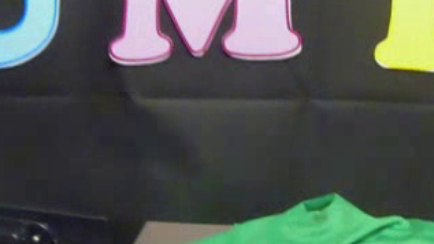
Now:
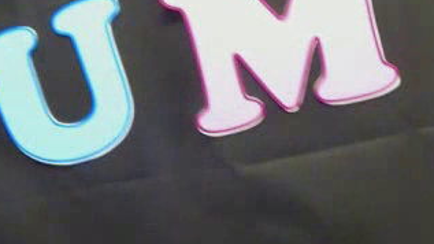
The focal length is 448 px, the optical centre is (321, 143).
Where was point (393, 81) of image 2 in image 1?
[295, 48]
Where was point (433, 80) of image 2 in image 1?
[333, 56]
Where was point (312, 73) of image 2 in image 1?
[223, 25]
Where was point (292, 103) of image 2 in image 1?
[199, 48]
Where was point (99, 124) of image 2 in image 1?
[22, 35]
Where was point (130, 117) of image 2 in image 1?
[52, 33]
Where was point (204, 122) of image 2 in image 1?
[116, 49]
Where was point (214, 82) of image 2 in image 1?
[134, 15]
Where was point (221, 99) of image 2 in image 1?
[136, 31]
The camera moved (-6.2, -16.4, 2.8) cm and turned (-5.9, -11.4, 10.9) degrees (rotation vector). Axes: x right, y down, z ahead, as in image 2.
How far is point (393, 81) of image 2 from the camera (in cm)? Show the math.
In image 1: (295, 48)
Lens distortion: too large to triangulate
Depth by eye ≈ 75.1 cm
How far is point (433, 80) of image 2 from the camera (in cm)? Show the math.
In image 1: (333, 56)
Lens distortion: too large to triangulate
Depth by eye ≈ 75.1 cm
